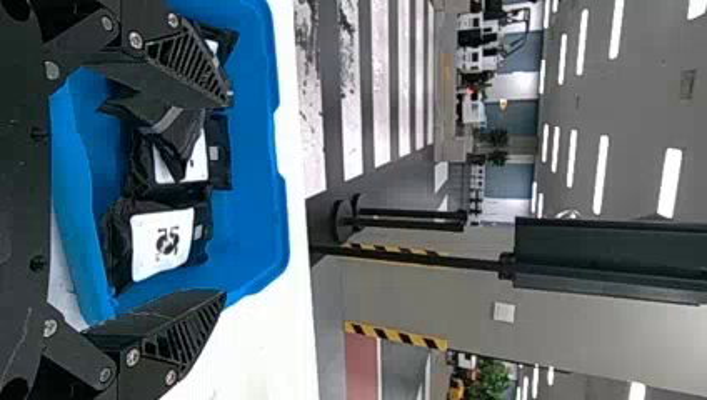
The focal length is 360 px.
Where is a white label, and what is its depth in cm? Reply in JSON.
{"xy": [162, 229], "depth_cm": 32.2}
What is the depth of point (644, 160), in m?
4.10
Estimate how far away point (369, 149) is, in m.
3.27
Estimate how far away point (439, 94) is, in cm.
683.5
